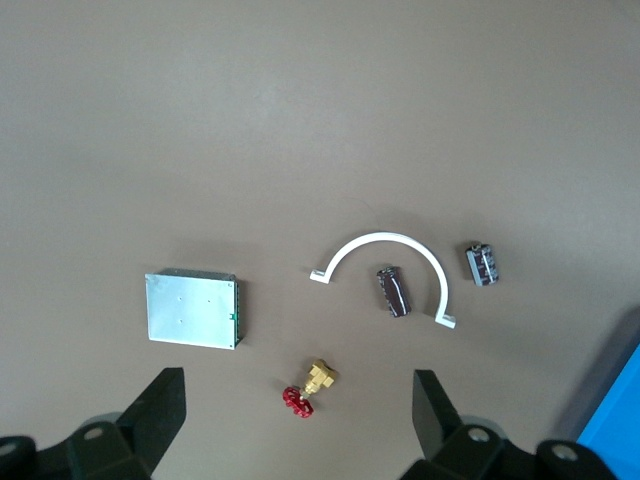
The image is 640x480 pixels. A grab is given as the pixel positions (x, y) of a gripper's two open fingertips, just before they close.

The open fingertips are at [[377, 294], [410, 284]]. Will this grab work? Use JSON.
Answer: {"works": true}

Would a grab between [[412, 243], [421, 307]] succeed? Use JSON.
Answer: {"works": false, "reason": "misses"}

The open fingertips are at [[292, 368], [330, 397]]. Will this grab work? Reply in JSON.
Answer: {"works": true}

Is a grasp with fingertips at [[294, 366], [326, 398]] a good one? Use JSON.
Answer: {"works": true}

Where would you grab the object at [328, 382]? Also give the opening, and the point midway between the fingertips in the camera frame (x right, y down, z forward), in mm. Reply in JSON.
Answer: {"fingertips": [[299, 372], [321, 393]], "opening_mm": 44, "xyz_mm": [-18, 200, 558]}

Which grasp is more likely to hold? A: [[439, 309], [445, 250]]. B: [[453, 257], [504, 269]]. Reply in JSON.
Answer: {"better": "B", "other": "misses"}

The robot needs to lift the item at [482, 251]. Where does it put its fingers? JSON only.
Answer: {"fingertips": [[459, 268], [499, 257]]}

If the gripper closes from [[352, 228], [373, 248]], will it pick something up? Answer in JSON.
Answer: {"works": true}

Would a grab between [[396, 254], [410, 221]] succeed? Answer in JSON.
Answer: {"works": true}

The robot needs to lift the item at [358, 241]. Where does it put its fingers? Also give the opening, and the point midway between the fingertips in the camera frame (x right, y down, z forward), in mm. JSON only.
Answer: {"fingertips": [[399, 248], [406, 227]], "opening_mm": 29, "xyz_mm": [104, -8, 506]}

